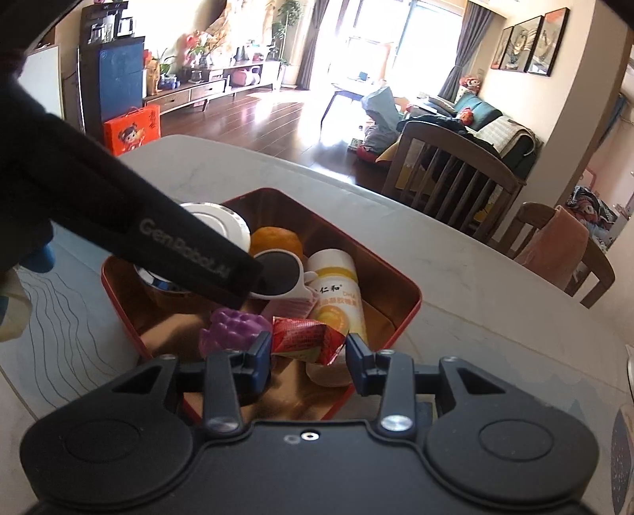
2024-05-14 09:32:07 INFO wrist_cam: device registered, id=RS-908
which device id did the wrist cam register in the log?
The log shows it registered as RS-908.

Which is closer to the camera if you compare the surface at [377, 50] and the red foil sachet at [305, 337]? Reply in plain English.
The red foil sachet at [305, 337] is closer.

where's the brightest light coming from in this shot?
It's coming from the big window at the back of the room.

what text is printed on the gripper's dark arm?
GenRobot.AI

How far are the red foil sachet at [305, 337] and the spot at [277, 273] from each other? (Unit: centimeters) Reply in plain English.
About 8.4 cm.

Find the depth of the spot at [277, 273]. (Unit: centimeters) Reply in plain English.
Close to 21.4 cm.

Tell me: the surface at [314, 258] or the surface at [260, 139], which is nearer the camera? Reply in plain English.
Going with the surface at [314, 258].

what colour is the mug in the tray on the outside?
The mug is pale pink or whitish on the outside.

